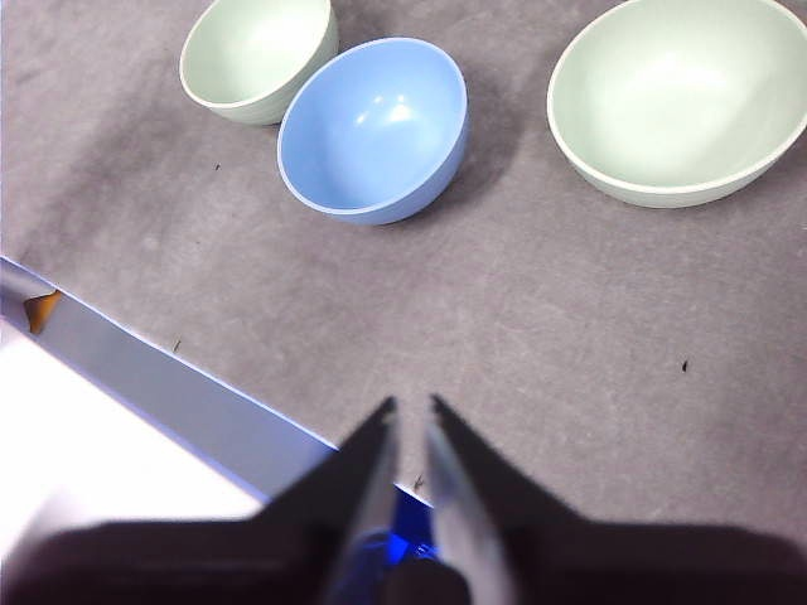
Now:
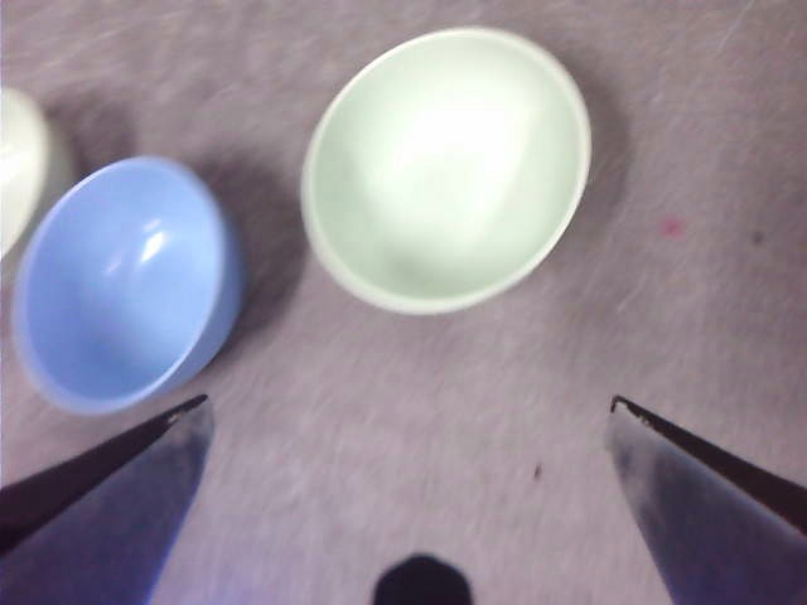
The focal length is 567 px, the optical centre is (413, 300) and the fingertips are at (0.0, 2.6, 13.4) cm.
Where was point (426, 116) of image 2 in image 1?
[657, 61]
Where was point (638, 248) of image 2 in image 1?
out of view
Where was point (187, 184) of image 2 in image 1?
[448, 64]
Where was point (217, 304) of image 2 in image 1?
[443, 165]
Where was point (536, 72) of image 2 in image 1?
[779, 34]
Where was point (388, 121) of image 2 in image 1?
[625, 55]
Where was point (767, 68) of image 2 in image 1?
out of view
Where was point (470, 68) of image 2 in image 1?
[715, 25]
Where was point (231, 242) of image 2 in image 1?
[469, 118]
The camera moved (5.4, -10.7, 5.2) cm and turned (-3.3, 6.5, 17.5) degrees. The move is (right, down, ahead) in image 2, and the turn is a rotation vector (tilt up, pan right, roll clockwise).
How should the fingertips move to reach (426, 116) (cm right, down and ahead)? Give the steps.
Same point in image 1: (657, 61)
Lens distortion: small
Corrected for the turn = (657, 61) rotated by (3.3, -6.5, -17.5) degrees = (505, -22)
Disparity in y = -22 − 116 = -138 px
Pixels from centre = -22 − 300 = -322 px
Depth = (focal length × move down − pixels from centre × move ahead) ÷ disparity = (567 × (-10.7) − (-322) × 5.2) ÷ (-138) = (-6066.9 − (-1674.4)) ÷ (-138) = -4392.5 ÷ (-138) = 31.8 cm
Right of the camera = (x − centre x) × depth ÷ focal length = (426 − 413) × 31.8 ÷ 567 = 0.7 cm
Down from the camera = (y − centre y) × depth ÷ focal length = (116 − 300) × 31.8 ÷ 567 = -10.3 cm
Offset = (right, down, depth) − fingertips = (0.7, -10.3, 31.8) − (0.0, 2.6, 13.4) = (0.7, -12.9, 18.4) cm
If I closed now, would that point be between the fingertips? no
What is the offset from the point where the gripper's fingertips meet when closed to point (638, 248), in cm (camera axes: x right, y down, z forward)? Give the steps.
Same point in image 1: out of view, so can't triangulate
Depth by eye ≈ 28.3 cm
Right of the camera = (x − centre x) × depth ÷ focal length = (638 − 413) × 28.3 ÷ 567 = 11.2 cm
Down from the camera = (y − centre y) × depth ÷ focal length = (248 − 300) × 28.3 ÷ 567 = -2.6 cm
Offset = (right, down, depth) − fingertips = (11.2, -2.6, 28.3) − (0.0, 2.6, 13.4) = (11.2, -5.2, 14.9) cm
If I closed now, would that point be between the fingertips? no
